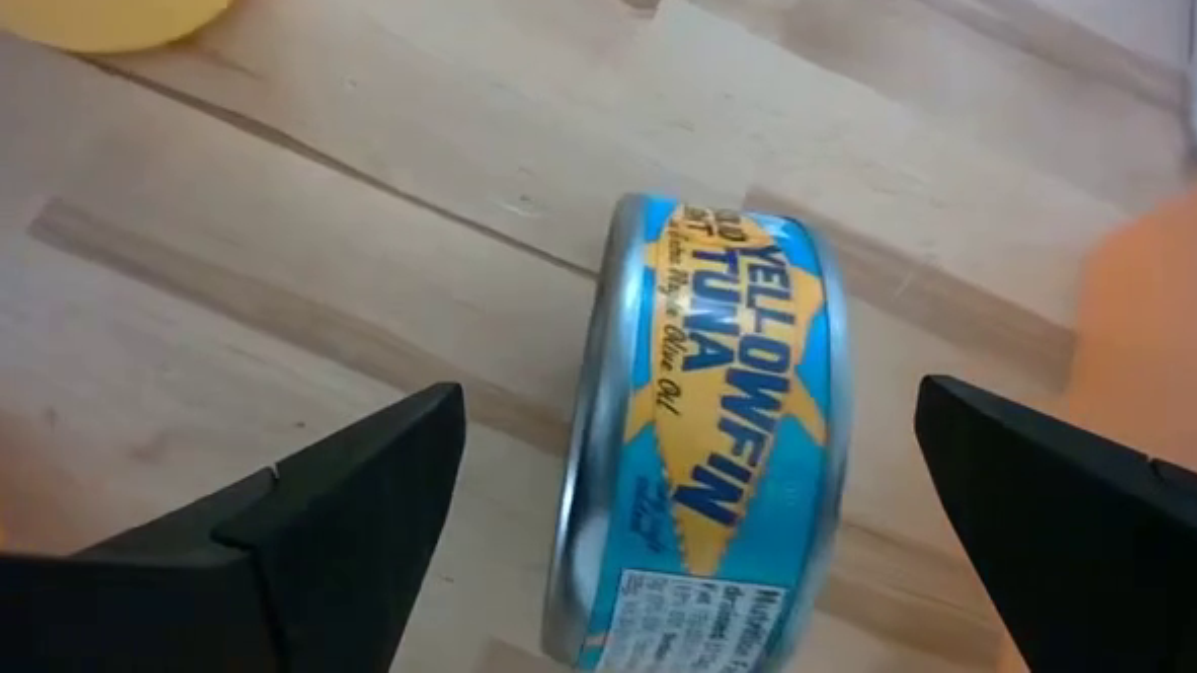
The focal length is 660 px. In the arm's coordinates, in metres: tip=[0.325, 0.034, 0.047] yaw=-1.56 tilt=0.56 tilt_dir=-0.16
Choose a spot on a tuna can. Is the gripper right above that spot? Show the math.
Tuna can: at (697, 430)
Where the gripper would land: (708, 414)
Error right in the image ≈ -0.006 m
Error up in the image ≈ -0.003 m
Image right, in the arm's axes = (cos(yaw), sin(yaw)) = (cos(-1.56), sin(-1.56)) = (0.011, -1.000)
Image up, in the arm's axes = (-sin(yaw), cos(yaw)) = (1.000, 0.011)
Move = error right × image right + error up × image up = -0.006 × (0.011, -1.000) + (-0.003) × (1.000, 0.011) = (-0.003, 0.006) m
Target = tip + move = (0.325, 0.034) + (-0.003, 0.006) = (0.322, 0.040) m
Distance to move = √((-0.003)² + 0.006²) = 0.007 m
Lined up (within 0.02 m)? 0.007 < 0.02, so yes
